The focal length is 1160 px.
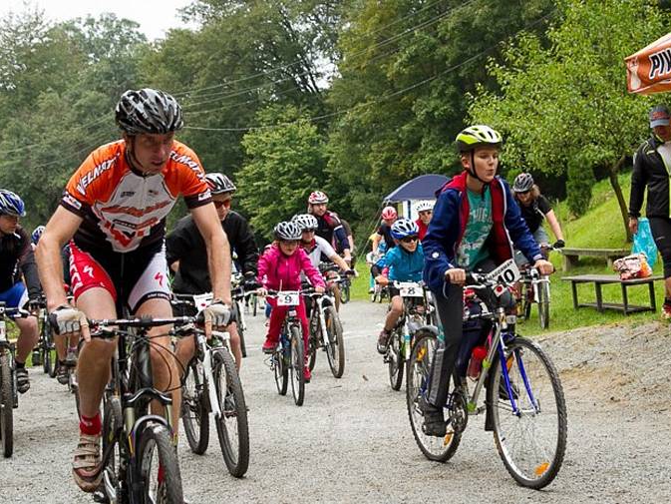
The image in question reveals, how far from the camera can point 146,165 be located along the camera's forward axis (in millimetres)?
5590

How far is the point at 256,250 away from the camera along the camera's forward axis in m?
10.2

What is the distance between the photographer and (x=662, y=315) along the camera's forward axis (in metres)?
11.7

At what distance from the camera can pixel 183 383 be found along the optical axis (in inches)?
310

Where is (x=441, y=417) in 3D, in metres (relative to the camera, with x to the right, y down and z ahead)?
(0.68, 1.06, 7.42)

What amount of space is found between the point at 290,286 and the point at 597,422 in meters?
4.52

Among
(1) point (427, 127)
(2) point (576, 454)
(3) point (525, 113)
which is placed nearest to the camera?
(2) point (576, 454)

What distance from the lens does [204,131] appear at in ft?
239

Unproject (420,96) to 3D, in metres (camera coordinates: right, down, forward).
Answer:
(3.95, -7.24, 54.11)

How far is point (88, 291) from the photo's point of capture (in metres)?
5.86

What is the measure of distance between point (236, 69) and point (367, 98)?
53.4ft

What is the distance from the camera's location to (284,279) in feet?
41.1

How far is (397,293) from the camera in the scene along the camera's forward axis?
11.7 metres

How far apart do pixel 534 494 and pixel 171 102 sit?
2.95 meters

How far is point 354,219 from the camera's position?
65054mm

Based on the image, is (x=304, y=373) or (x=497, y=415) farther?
(x=304, y=373)

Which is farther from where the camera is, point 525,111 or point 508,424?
point 525,111

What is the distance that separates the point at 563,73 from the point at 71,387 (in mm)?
15803

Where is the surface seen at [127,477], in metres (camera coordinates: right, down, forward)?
(-0.94, 1.02, 5.29)

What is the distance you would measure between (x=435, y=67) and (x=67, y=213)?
4858 cm

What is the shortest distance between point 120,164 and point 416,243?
642 cm

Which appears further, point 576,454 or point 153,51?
point 153,51

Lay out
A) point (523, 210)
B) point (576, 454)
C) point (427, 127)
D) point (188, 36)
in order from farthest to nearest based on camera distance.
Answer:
point (188, 36) → point (427, 127) → point (523, 210) → point (576, 454)
